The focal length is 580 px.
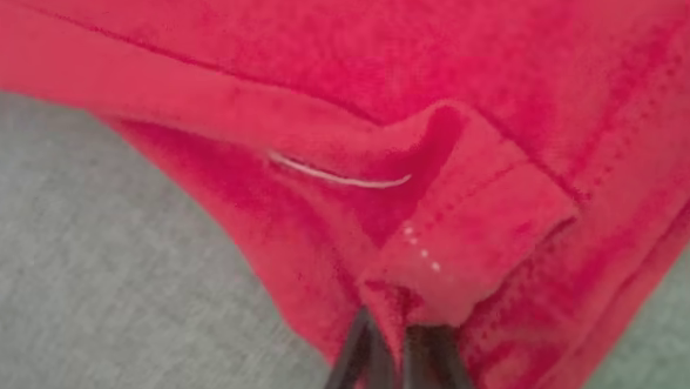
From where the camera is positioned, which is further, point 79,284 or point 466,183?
point 79,284

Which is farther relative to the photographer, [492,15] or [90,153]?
[90,153]

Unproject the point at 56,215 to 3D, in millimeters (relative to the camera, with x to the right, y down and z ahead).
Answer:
(-62, 5, 130)

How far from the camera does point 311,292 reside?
10.2cm

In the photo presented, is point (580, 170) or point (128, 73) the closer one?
point (580, 170)

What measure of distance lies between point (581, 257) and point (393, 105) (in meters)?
0.04

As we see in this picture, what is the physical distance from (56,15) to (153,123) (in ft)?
0.12

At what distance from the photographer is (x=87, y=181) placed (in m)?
0.13

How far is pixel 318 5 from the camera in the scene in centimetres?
10.8

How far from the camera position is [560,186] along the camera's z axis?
0.09m

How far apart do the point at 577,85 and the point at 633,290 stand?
0.03m

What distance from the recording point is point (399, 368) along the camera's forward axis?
0.08 metres

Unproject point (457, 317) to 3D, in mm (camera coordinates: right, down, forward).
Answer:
(17, 19, 89)

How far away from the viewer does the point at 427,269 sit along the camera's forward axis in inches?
3.50

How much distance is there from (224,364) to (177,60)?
5.9 centimetres

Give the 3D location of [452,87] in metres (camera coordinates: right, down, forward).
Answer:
(0.018, -0.018, 0.099)

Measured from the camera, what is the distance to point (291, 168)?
10.6 cm

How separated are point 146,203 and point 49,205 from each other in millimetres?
26

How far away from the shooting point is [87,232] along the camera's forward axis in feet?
0.41

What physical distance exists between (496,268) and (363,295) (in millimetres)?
22

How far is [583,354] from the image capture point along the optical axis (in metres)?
0.09
